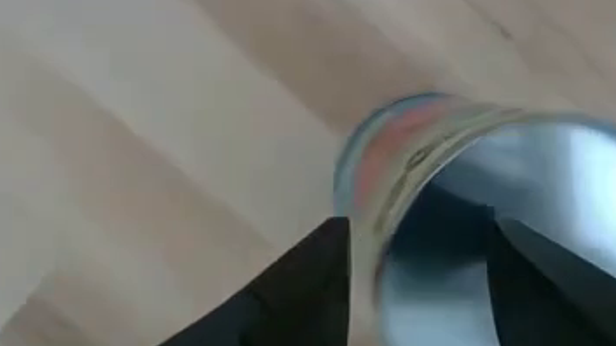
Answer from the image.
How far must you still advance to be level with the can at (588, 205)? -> 0.4 inches.
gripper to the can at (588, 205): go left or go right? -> The answer is right.
